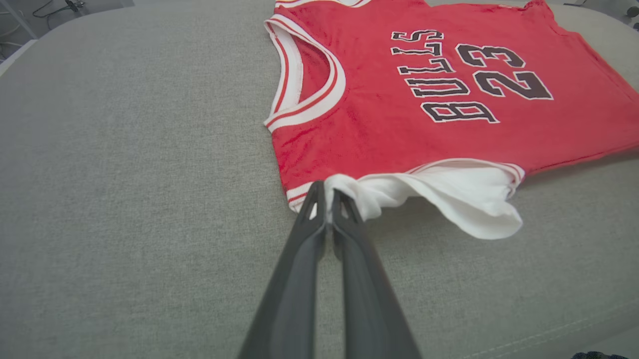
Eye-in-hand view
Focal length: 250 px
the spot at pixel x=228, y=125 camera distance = 21 centimetres
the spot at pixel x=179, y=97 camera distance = 23 centimetres
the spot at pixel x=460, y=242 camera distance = 18 centimetres
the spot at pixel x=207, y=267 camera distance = 16 centimetres
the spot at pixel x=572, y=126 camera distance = 23 centimetres
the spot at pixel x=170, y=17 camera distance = 32 centimetres
